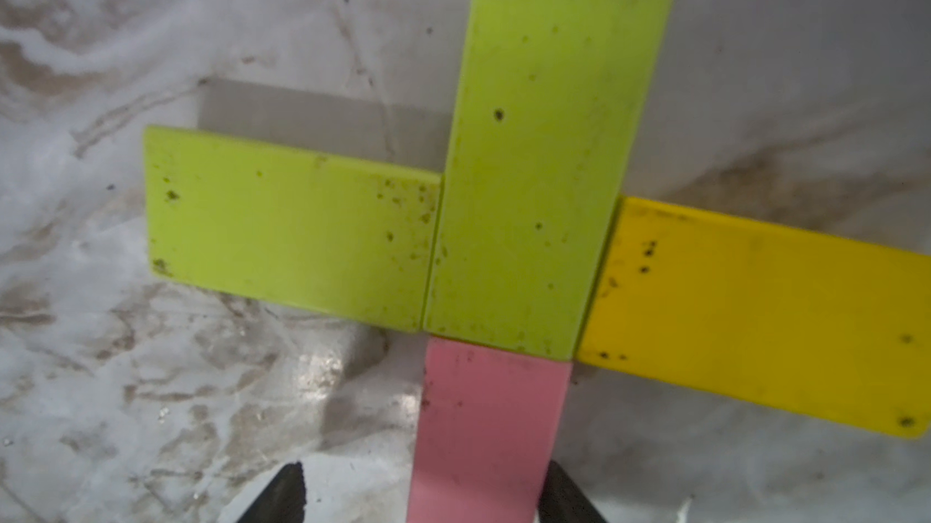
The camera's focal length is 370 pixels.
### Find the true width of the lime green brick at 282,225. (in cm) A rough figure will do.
About 3 centimeters.

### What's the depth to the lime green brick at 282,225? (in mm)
About 72 millimeters.

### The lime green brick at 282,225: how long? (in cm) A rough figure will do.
About 6 centimeters.

